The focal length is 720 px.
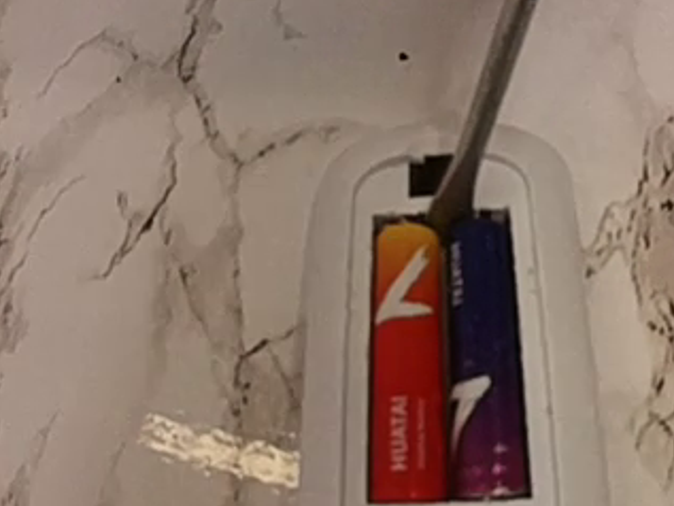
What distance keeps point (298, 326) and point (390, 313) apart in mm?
35

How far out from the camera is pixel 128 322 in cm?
14.3

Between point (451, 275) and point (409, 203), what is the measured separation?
0.049 ft

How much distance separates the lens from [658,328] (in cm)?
11.4

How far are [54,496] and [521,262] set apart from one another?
102mm

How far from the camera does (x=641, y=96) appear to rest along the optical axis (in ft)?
0.43

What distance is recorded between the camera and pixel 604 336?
116 mm

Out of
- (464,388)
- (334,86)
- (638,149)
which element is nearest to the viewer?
(464,388)

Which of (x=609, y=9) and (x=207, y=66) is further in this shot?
(x=207, y=66)

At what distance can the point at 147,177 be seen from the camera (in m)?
0.15

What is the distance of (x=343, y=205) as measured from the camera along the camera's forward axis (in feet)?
0.38

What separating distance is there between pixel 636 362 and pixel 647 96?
5.4cm

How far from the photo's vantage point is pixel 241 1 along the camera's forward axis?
0.17 m

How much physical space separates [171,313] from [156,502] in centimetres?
3.7

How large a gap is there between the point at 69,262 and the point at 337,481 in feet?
0.29

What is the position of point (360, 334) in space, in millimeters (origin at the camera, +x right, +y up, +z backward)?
(3, -12, -102)

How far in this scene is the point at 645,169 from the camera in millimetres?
125

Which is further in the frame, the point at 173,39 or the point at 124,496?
the point at 173,39

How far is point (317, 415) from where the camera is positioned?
9.9 centimetres

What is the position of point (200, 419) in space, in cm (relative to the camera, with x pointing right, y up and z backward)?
(-2.6, -3.1, -13.0)

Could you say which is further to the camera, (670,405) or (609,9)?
(609,9)

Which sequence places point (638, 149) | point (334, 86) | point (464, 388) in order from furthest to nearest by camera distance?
point (334, 86) → point (638, 149) → point (464, 388)

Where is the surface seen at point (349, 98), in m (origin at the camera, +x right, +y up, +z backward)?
(0.002, 0.032, -0.148)
